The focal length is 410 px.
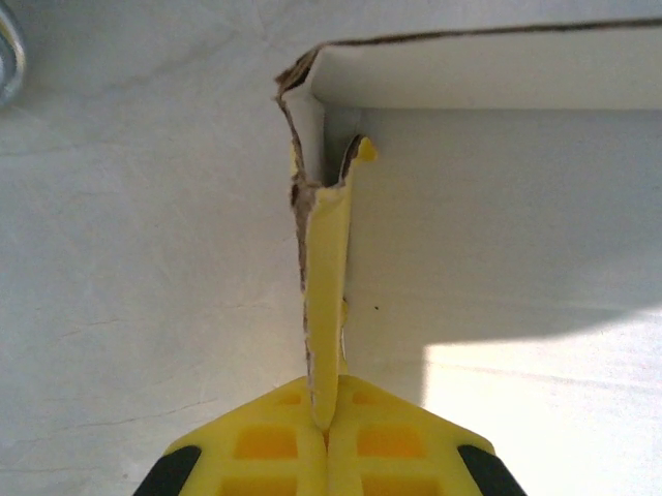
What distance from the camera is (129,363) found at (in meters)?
0.134

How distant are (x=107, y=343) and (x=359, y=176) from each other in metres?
0.102

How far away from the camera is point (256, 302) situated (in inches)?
5.60

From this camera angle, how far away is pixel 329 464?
60mm

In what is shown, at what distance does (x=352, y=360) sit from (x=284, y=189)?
0.222 feet

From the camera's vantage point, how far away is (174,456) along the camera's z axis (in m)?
0.061

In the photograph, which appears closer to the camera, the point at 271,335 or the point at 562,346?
the point at 271,335

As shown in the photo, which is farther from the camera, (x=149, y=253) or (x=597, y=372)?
(x=597, y=372)

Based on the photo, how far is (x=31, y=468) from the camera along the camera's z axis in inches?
5.11

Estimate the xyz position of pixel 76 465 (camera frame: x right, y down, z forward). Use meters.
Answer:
(-0.082, 0.072, 0.133)

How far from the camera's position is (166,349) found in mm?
136

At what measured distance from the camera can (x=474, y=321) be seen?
0.159m

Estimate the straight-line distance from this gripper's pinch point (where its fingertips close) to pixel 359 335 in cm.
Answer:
6.0

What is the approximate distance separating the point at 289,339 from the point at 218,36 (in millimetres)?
105

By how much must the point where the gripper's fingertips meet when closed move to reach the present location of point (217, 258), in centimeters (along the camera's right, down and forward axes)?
(-3.7, -3.2, 4.5)

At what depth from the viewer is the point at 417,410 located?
75 mm

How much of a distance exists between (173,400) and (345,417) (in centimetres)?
9.0

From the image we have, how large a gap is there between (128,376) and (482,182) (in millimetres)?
142

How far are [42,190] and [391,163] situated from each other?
0.113m

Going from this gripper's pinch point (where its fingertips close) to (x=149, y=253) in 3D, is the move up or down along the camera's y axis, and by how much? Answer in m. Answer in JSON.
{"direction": "up", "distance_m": 0.034}

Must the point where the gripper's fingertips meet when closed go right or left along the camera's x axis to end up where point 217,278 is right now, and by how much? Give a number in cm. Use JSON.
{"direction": "left", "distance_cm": 3.7}

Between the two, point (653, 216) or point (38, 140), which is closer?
point (38, 140)

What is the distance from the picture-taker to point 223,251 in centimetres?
13.8

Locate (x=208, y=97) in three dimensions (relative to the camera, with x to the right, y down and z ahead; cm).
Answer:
(-3.8, -5.0, 13.2)

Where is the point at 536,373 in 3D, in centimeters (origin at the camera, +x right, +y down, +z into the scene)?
(8.7, 5.1, 16.6)
